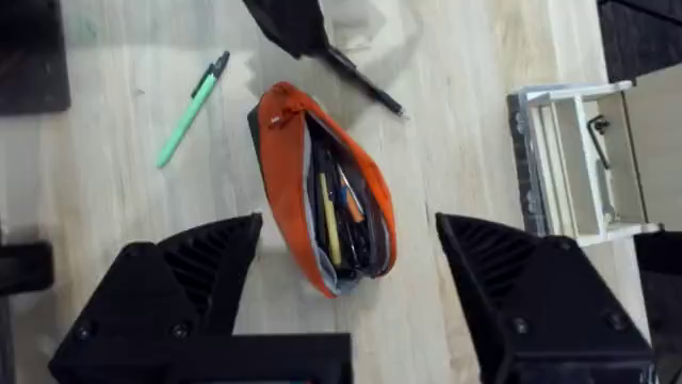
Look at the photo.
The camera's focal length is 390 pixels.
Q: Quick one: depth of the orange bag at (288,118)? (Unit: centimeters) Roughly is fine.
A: 38 centimeters
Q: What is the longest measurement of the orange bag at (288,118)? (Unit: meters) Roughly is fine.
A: 0.22 meters
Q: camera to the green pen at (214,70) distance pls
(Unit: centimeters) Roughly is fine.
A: 43 centimeters
